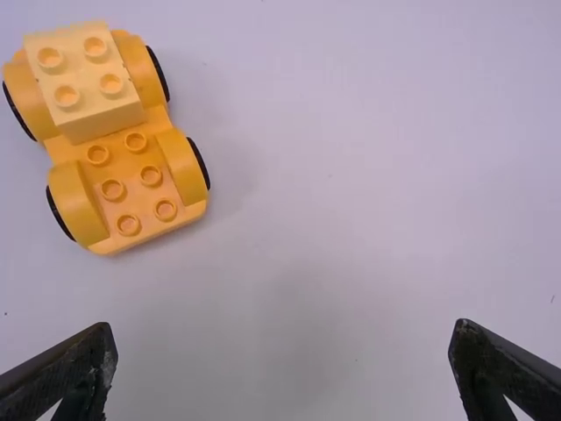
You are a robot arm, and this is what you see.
how far to strafe and how far to raise or lower to aim at the paler block at (83, 74)
Reply in plain English.
For a straight-on approach to the paler block at (83, 74), shift the end effector 77 mm left and 64 mm up.
